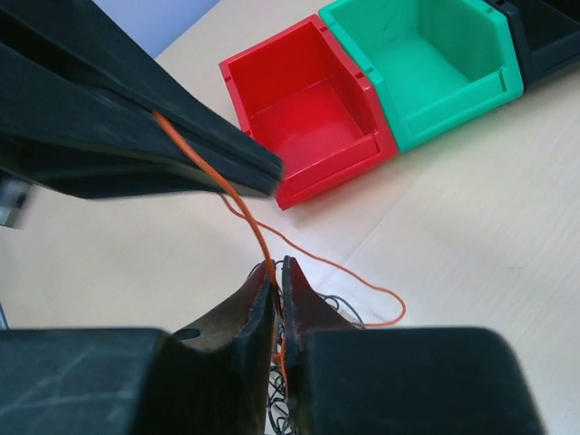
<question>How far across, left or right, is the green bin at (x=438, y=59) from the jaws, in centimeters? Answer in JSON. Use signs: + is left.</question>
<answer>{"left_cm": -17.0}</answer>
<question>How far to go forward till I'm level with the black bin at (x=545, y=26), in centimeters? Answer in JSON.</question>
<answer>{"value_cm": 31.0}</answer>
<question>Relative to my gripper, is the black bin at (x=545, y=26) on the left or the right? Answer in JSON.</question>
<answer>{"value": "right"}</answer>
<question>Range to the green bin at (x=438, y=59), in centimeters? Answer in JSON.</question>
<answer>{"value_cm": 39.6}</answer>
